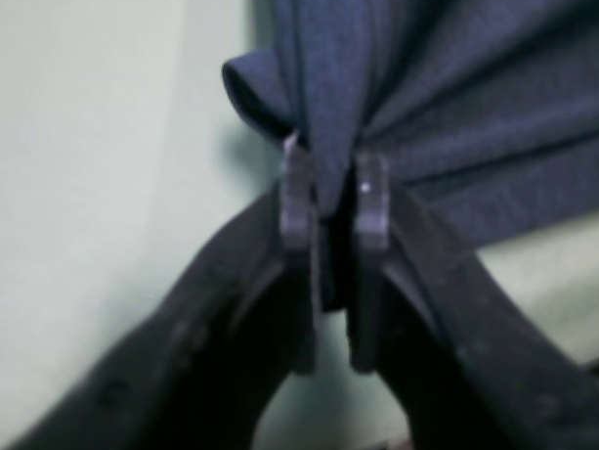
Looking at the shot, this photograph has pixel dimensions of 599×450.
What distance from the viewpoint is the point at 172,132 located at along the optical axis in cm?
16.6

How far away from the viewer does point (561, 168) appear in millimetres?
161

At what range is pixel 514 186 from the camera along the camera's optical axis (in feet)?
0.518

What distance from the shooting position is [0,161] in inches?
6.25

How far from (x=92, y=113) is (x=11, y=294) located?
5.7 cm

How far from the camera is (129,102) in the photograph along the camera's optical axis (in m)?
0.166

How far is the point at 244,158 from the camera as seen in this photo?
0.167 m

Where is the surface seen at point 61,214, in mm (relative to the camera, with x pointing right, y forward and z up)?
(-68, 159, 3)

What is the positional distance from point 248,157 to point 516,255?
8.9 centimetres

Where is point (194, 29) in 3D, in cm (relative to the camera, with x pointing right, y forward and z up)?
(-3.3, 17.2, 6.2)

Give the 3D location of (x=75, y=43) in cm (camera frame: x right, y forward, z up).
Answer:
(-6.8, 16.7, 5.5)

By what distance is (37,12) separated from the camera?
16.7 cm

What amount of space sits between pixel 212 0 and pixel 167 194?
0.213ft

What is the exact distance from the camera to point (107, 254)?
0.159 meters

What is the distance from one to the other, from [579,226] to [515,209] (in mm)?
27

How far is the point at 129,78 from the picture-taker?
0.167 metres

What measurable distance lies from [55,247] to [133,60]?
0.061m

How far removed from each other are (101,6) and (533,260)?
0.157 meters
